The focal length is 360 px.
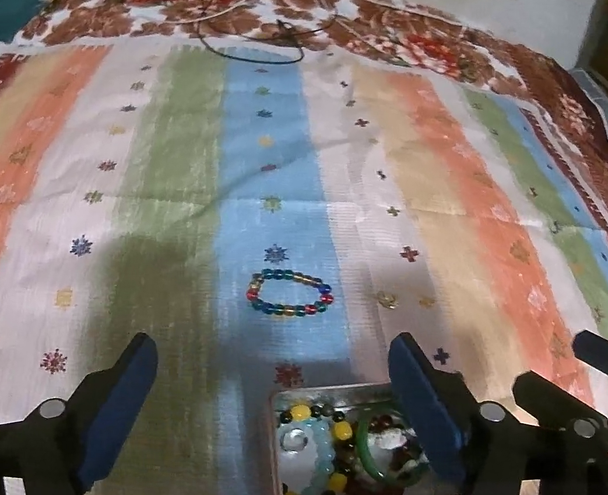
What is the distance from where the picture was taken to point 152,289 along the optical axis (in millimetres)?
282

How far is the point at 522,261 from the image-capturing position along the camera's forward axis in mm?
412

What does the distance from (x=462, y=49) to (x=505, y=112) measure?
0.753ft

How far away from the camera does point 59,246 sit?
27.9cm

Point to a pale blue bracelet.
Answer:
[322, 463]

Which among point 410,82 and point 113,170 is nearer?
point 113,170

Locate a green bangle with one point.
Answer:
[365, 453]

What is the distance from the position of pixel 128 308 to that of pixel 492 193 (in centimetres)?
49.5

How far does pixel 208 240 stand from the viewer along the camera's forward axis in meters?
0.327

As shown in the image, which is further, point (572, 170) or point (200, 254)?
point (572, 170)

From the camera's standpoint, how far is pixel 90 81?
1.445 ft

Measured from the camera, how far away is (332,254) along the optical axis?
0.348 metres

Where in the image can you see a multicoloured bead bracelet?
[290,293]

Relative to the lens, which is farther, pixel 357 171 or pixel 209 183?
pixel 357 171

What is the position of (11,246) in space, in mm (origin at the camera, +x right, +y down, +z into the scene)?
(-280, -1, 261)

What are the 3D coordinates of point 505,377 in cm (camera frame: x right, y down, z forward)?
(20.5, 12.8, 30.2)

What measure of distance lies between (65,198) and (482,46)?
3.473ft

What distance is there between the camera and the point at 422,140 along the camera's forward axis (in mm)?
518

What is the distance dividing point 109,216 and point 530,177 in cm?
66.7

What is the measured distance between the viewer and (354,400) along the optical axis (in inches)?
9.49
